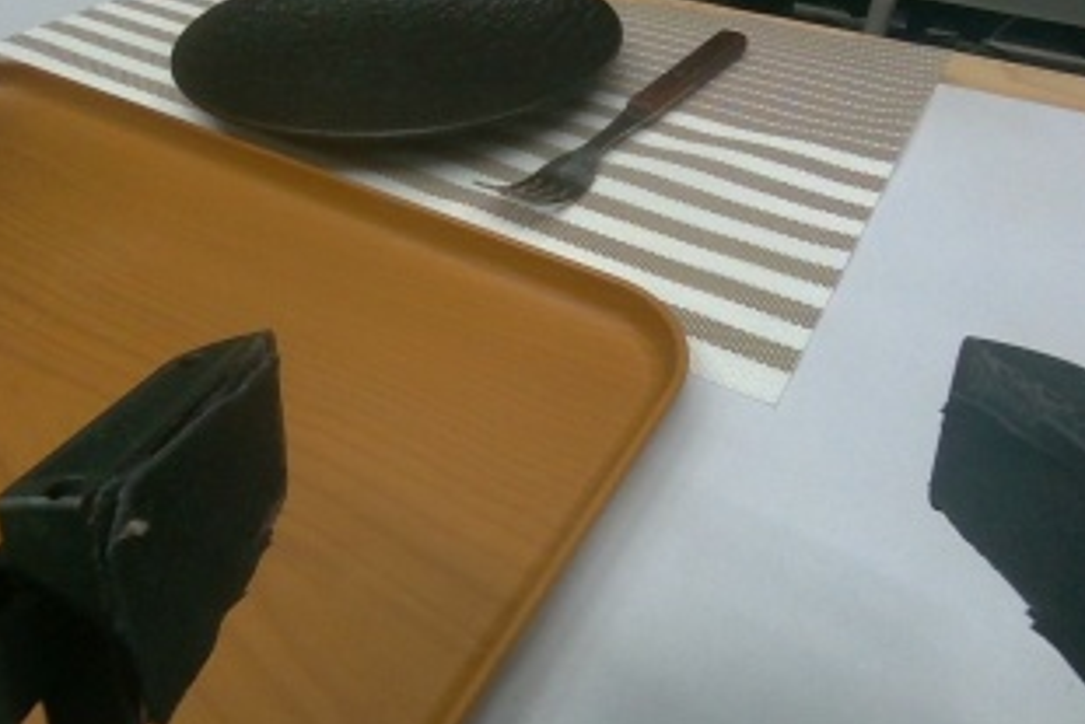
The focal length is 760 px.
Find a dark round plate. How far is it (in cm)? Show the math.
Location: (393, 47)
Edges: (172, 63), (619, 33)
Apparent size = √((619 - 172)² + (63 - 33)²) = 448 px
Actual size ≈ 20.4 cm
Depth = focal length × actual size / apparent size = 760 × 20.4 / 448 = 34.6 cm
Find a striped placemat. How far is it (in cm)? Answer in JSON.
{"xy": [719, 218], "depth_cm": 28.4}
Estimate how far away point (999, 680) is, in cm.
16.1
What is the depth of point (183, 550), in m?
0.068
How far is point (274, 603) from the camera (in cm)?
17.2
